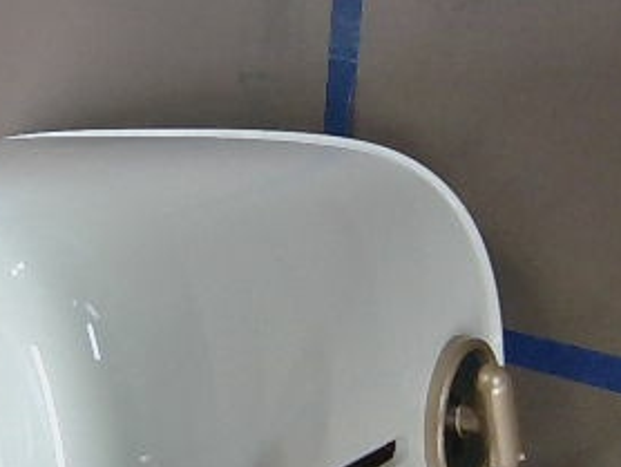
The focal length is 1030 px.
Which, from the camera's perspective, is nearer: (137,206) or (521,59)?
(137,206)

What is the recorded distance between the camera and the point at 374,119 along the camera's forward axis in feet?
1.028

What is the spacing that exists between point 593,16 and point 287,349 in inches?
5.21

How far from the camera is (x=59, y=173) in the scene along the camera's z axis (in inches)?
8.38

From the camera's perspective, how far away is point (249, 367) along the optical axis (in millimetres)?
192

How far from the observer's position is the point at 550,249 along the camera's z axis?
0.293 meters

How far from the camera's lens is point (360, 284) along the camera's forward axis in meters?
0.230

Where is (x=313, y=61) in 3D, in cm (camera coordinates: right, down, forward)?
(0.1, -5.3, 32.0)

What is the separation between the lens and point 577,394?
29.7 centimetres

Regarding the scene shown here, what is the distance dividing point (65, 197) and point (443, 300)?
0.104m

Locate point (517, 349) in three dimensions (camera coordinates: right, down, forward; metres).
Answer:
(0.058, 0.033, 0.304)

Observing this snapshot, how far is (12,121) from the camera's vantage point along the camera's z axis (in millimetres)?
393

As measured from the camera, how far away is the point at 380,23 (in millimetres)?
306

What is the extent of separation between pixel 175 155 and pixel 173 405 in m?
0.089

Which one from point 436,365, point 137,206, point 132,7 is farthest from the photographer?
point 132,7

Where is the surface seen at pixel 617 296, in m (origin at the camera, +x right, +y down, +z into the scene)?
(0.081, 0.017, 0.286)

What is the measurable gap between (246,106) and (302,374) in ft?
0.488

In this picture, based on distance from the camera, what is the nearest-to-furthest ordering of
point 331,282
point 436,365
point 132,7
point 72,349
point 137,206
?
point 72,349
point 137,206
point 331,282
point 436,365
point 132,7

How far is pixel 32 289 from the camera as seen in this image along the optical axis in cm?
17.2

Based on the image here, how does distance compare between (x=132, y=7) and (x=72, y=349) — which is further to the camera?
(x=132, y=7)

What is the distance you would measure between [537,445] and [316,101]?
12.1 centimetres

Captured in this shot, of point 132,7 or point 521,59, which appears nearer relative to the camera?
point 521,59
